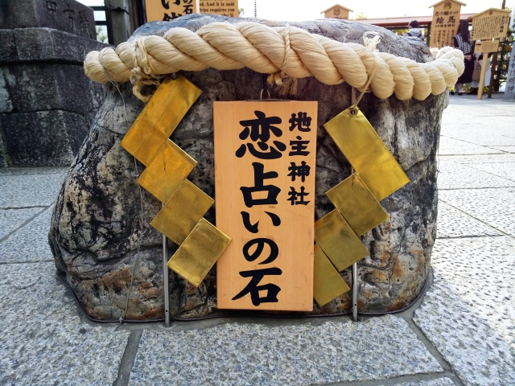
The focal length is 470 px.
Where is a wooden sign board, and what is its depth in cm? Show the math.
Position in the image: (265, 203)
Endpoints: (264, 100), (267, 308)
Apparent size = √((267 − 264)² + (308 − 100)²) = 208 px
Actual size ≈ 43.0 cm
Depth = focal length × actual size / apparent size = 470 × 43.0 / 208 = 97.2 cm
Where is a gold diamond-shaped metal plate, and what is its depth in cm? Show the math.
Position in the image: (367, 153)
Endpoints: (337, 115), (394, 190)
Apparent size = √((394 − 337)² + (190 − 115)²) = 94 px
Actual size ≈ 19.5 cm
Depth = focal length × actual size / apparent size = 470 × 19.5 / 94 = 97.5 cm
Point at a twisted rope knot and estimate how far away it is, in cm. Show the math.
Position in the image: (274, 60)
Endpoints: (88, 54), (461, 70)
Apparent size = √((461 − 88)² + (70 − 54)²) = 373 px
Actual size ≈ 70.2 cm
Depth = focal length × actual size / apparent size = 470 × 70.2 / 373 = 88.5 cm
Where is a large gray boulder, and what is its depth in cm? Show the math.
Position in the image: (126, 231)
Endpoints: (52, 227), (435, 153)
Apparent size = √((435 − 52)² + (227 − 153)²) = 390 px
Actual size ≈ 84.7 cm
Depth = focal length × actual size / apparent size = 470 × 84.7 / 390 = 102.1 cm
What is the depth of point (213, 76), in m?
0.964
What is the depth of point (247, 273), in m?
1.000
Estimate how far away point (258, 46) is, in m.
0.861
